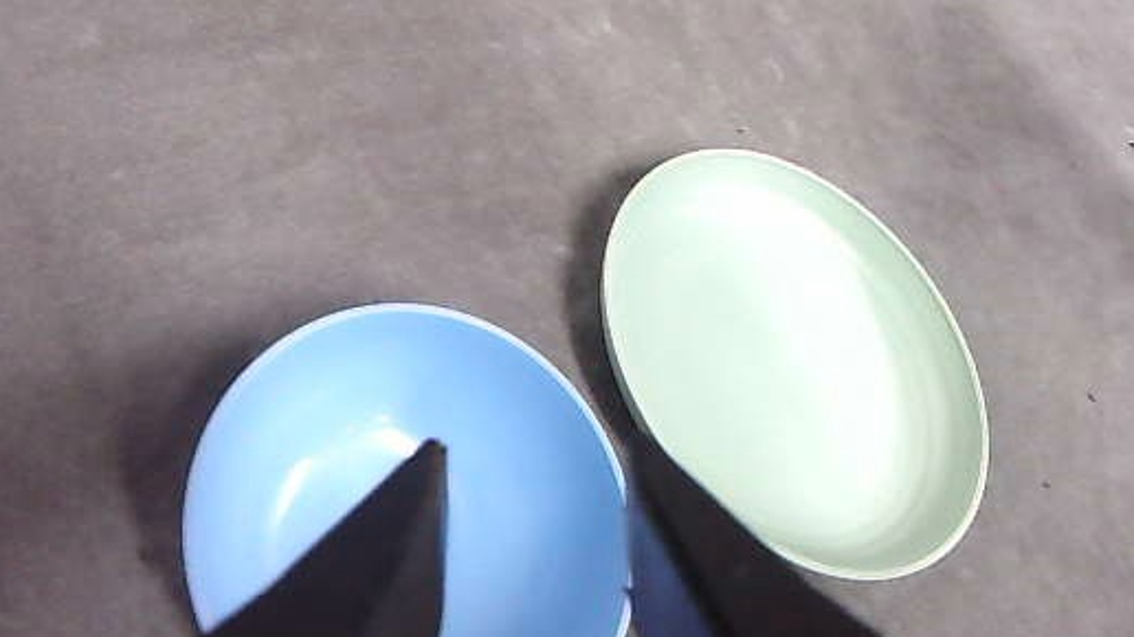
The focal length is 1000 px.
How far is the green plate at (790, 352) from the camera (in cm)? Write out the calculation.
True span ≈ 19.6 cm
Edge pixels: (630, 194), (964, 528)
Span in pixels = √((964 − 630)² + (528 − 194)²) = 472 px
Distance from the camera = focal length × true span / span in pixels = 1000 × 19.6 / 472 = 41.5 cm
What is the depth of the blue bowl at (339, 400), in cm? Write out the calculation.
True span ≈ 13.9 cm
Edge pixels: (221, 405), (625, 632)
Span in pixels = √((625 − 221)² + (632 − 405)²) = 463 px
Distance from the camera = focal length × true span / span in pixels = 1000 × 13.9 / 463 = 30.0 cm
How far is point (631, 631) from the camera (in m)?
0.36
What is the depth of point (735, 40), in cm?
57.0
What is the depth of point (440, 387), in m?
0.34
